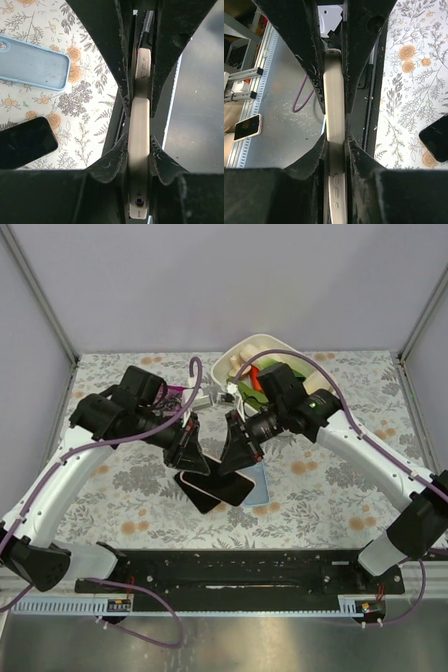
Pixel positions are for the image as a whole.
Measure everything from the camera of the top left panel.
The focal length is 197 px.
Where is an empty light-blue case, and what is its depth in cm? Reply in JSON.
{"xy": [24, 61], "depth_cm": 36.3}
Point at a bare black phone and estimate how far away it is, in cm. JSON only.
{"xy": [14, 147], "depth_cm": 34.4}
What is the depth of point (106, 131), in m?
0.438
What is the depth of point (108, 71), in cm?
45.0
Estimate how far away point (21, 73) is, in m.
0.359
